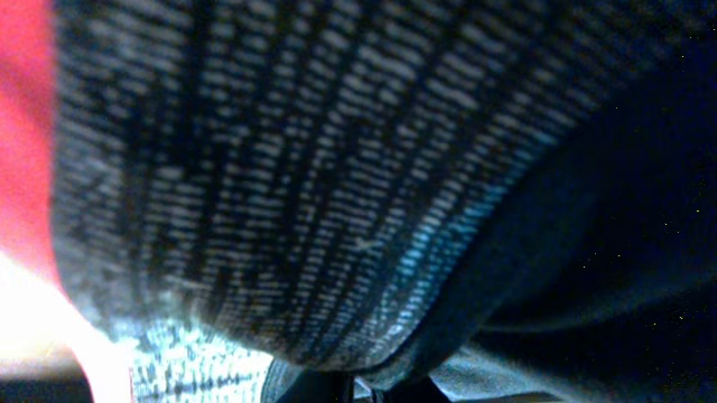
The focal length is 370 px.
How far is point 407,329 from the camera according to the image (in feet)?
0.26

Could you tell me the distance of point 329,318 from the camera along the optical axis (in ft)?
0.24
